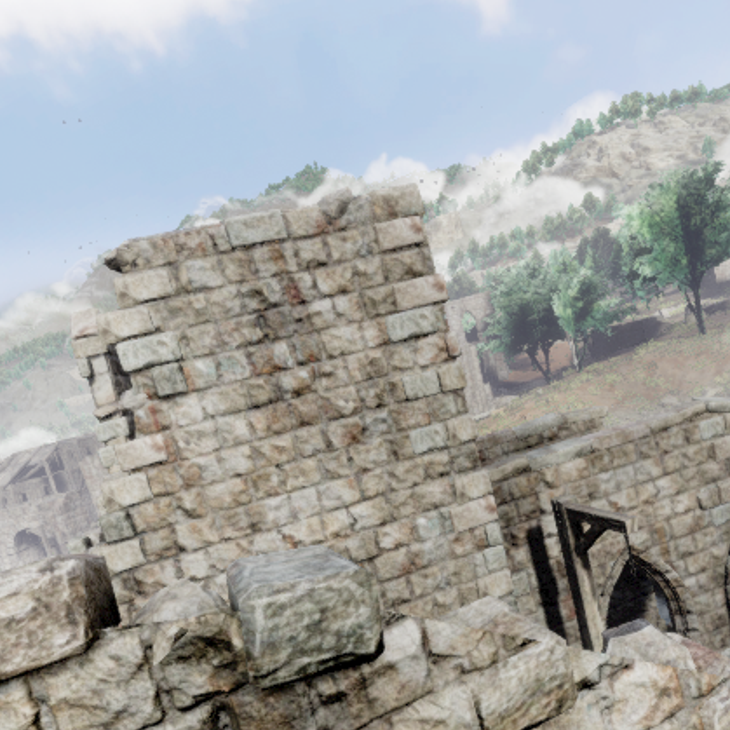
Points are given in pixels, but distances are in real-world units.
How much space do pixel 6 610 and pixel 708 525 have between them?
11361mm

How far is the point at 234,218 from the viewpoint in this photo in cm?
781

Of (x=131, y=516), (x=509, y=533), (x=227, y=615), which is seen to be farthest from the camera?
(x=509, y=533)

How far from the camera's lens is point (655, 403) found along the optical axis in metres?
38.1

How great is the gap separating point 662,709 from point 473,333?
68.7 m

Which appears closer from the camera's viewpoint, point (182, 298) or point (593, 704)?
point (593, 704)

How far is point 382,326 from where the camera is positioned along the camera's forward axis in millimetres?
8077

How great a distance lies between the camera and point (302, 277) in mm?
7937

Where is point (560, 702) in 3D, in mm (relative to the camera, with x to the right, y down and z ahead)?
(1212, 2097, 3142)

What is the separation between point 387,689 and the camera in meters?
2.87

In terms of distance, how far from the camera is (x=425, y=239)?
325 inches

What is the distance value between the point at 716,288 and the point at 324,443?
270 feet

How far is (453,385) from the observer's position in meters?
8.12

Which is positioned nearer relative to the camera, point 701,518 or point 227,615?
point 227,615

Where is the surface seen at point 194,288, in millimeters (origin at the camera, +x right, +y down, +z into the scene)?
(-2221, -953, 7698)

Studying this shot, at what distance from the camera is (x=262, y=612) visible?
266 cm

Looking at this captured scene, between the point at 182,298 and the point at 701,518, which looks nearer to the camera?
the point at 182,298

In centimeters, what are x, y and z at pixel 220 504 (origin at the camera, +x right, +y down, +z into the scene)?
(-196, 193, 757)

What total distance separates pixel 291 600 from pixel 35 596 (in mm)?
1133

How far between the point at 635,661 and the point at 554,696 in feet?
2.33

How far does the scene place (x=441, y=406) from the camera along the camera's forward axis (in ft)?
26.7

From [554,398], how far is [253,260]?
36.4 meters

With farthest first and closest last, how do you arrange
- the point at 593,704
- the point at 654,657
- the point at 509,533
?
the point at 509,533 > the point at 654,657 > the point at 593,704
